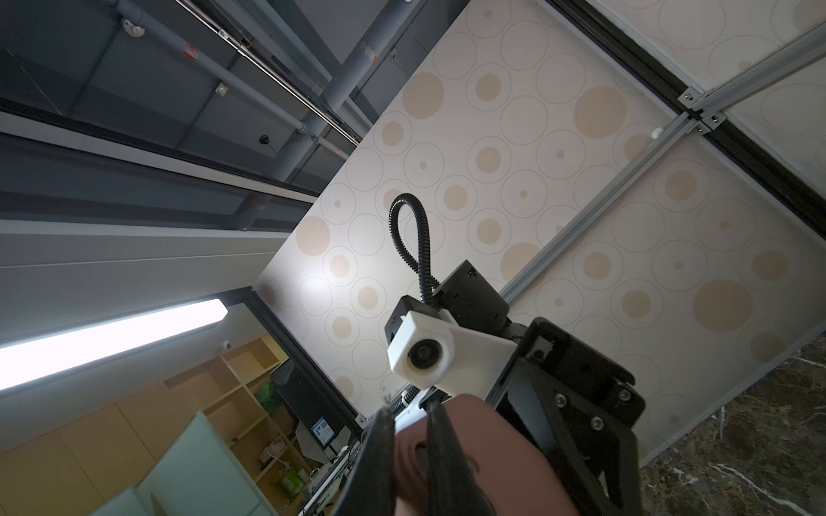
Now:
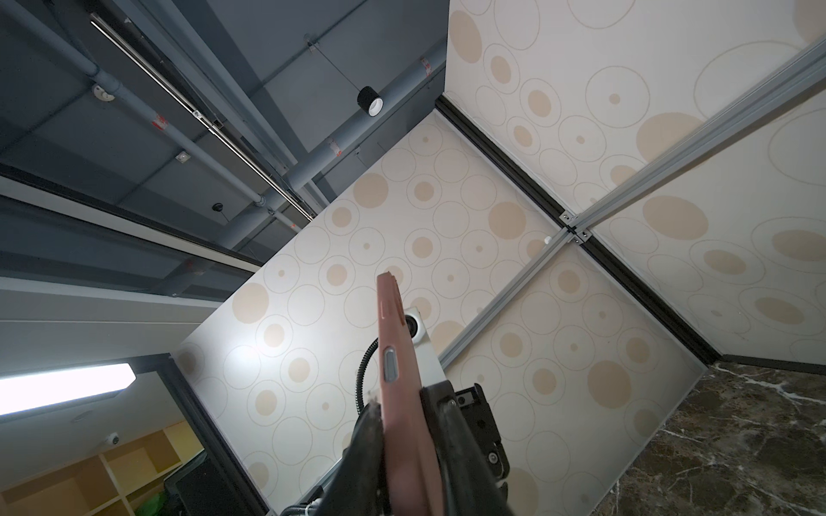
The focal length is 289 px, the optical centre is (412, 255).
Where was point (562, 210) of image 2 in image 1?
[683, 89]
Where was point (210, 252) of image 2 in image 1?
[266, 186]
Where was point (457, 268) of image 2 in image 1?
[531, 182]
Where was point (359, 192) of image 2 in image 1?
[410, 100]
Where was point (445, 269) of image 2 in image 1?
[517, 184]
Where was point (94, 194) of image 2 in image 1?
[156, 140]
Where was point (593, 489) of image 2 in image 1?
[687, 411]
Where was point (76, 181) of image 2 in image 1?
[138, 129]
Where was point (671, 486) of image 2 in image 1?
[805, 420]
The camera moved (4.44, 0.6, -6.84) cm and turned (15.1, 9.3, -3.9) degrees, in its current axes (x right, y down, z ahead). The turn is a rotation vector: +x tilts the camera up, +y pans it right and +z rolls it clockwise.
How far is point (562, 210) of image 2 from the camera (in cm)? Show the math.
In image 1: (683, 89)
Lens distortion: small, but non-square pixels can throw off triangulation
Depth: about 78.5 cm
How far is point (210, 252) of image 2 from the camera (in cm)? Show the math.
In image 1: (266, 186)
Lens distortion: small
Without the rotation = (266, 186) rotated by (-15.1, -9.3, 3.9) degrees = (211, 249)
Parallax in y = 249 - 252 = -3 px, too small to triangulate
Depth: about 219.2 cm
